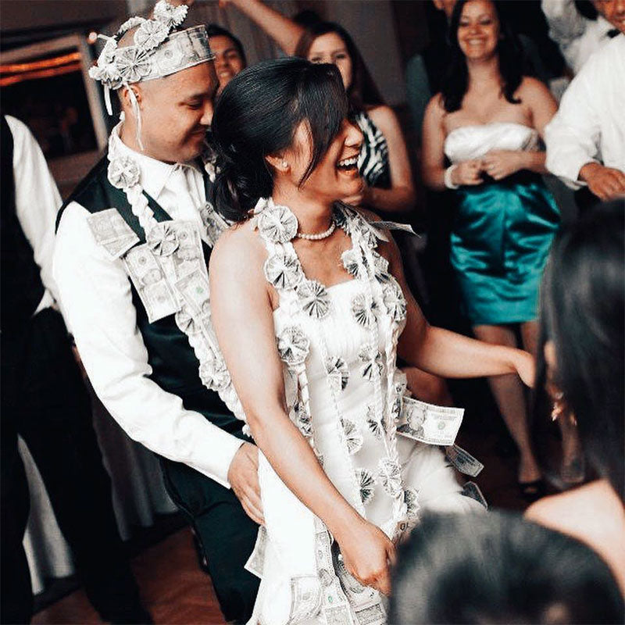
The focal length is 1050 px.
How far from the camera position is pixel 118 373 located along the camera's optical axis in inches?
88.9

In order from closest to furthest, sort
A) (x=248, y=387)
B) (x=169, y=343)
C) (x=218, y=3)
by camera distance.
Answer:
(x=248, y=387) → (x=169, y=343) → (x=218, y=3)

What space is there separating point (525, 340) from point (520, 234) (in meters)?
0.40

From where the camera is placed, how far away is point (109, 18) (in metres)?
4.75

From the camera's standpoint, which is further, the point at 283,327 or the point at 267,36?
the point at 267,36

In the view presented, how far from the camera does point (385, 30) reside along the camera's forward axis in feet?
19.6

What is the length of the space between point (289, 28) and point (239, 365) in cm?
226

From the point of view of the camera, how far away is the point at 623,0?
3.12 meters

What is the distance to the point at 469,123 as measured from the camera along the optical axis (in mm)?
3885

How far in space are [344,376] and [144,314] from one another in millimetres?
570

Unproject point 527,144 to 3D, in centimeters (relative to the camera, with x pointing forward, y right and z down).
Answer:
(382, 78, -61)

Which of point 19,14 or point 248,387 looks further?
point 19,14

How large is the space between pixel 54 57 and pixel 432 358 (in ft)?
10.2

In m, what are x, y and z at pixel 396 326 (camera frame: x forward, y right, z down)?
(1.98, 0.16, 0.03)

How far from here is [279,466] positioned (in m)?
1.81

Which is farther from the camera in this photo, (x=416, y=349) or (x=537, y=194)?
(x=537, y=194)

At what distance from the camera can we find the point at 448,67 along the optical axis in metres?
3.94

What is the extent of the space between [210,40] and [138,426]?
1.82 metres

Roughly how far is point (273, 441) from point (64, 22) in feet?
10.9

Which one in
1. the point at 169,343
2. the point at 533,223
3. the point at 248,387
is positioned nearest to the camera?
the point at 248,387

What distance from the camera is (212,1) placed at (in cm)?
508

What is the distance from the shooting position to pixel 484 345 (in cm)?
206

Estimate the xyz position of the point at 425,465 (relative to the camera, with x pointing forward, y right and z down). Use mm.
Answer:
(2125, 229, 310)
